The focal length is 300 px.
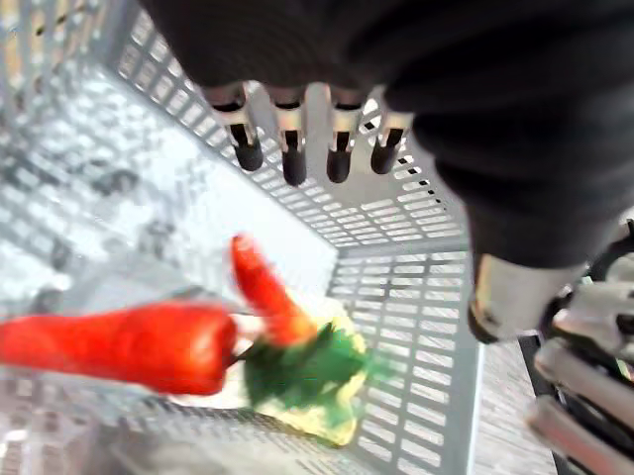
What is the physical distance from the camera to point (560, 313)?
88 mm

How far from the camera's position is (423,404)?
0.247 m

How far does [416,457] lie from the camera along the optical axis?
23.6 centimetres

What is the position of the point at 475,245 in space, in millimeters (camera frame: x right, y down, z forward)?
(49, 0, 98)

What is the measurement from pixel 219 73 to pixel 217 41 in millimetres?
12

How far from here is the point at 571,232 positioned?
0.231 feet

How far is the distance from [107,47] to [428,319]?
0.344 metres

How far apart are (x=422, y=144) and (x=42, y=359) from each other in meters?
0.226

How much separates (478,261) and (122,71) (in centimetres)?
30.3

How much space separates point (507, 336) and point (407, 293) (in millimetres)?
190

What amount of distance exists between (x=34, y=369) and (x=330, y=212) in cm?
25.9

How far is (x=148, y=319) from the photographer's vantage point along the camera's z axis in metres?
0.153

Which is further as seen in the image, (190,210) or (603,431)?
(190,210)

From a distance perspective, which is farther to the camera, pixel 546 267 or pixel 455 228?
pixel 455 228

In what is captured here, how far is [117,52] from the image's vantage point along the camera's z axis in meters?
0.229

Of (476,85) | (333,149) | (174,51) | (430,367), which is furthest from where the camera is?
(430,367)

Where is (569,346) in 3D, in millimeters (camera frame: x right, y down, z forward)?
(67, 28, 83)

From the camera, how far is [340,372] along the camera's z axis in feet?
0.605

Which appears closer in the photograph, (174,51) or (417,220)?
(174,51)

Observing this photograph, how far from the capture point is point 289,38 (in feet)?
0.198

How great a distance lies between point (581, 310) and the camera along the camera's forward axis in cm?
8.5

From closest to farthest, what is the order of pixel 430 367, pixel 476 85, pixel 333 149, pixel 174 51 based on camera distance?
pixel 476 85
pixel 174 51
pixel 333 149
pixel 430 367

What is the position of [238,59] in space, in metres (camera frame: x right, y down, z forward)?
(-0.021, -0.044, 0.071)
